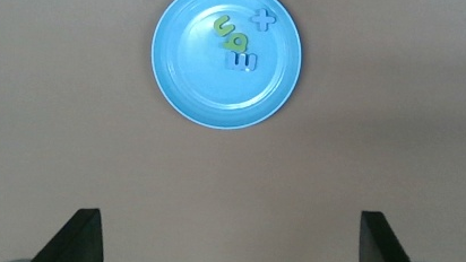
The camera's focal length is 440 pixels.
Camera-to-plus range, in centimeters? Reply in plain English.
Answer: The z-distance from the camera to the plus is 59.4 cm.
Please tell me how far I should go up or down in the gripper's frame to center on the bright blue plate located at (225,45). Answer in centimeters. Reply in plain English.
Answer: The gripper's vertical error to the bright blue plate located at (225,45), expressed in its own frame, is 5.7 cm up.
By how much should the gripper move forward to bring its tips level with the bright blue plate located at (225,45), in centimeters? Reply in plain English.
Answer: The gripper's remaining advance to be level with the bright blue plate is 44.4 cm.
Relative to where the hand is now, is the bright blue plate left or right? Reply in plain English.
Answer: Horizontally, the bright blue plate is offset from the gripper to the left.
